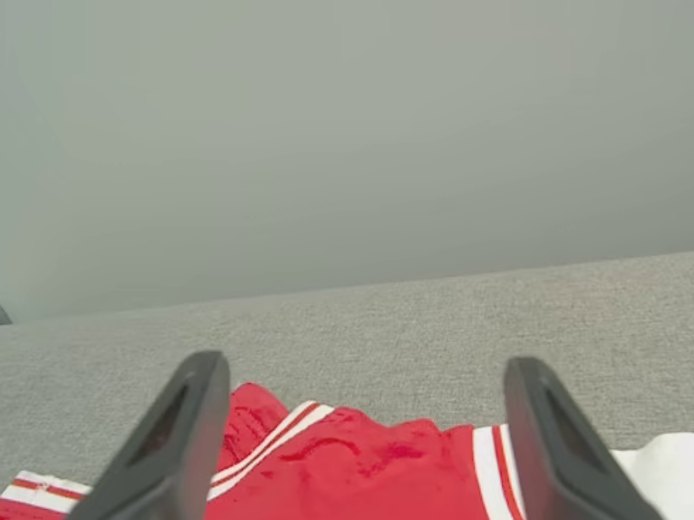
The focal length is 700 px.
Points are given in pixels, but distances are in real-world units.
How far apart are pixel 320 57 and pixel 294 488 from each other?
0.425 m

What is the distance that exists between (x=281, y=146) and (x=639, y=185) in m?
0.317

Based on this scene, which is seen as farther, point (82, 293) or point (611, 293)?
point (82, 293)

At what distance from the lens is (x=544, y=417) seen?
0.094 m

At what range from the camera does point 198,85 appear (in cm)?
64.9

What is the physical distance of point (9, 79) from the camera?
69.9 cm

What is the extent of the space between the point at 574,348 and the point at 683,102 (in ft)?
0.988

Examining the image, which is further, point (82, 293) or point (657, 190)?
point (82, 293)

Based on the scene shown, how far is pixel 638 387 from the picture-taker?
306 millimetres

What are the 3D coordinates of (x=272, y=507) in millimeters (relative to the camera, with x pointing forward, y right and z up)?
(260, -29, -95)

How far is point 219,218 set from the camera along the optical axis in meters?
0.725

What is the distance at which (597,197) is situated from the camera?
60.3 cm

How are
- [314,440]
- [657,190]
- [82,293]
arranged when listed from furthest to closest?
[82,293], [657,190], [314,440]

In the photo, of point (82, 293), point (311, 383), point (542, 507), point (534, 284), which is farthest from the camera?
point (82, 293)

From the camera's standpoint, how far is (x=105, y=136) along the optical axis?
0.708 m

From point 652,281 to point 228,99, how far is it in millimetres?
413

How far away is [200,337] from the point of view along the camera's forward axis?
0.442 metres

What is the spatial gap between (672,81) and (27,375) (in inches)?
20.17

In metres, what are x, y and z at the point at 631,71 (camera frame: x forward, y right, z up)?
(0.543, 0.218, 0.144)

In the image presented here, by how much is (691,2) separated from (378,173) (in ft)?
0.916

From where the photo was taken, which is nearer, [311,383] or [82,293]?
[311,383]

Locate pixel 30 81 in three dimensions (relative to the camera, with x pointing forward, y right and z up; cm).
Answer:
(69.5, -31.4, 17.7)

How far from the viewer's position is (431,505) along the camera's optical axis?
0.251 metres
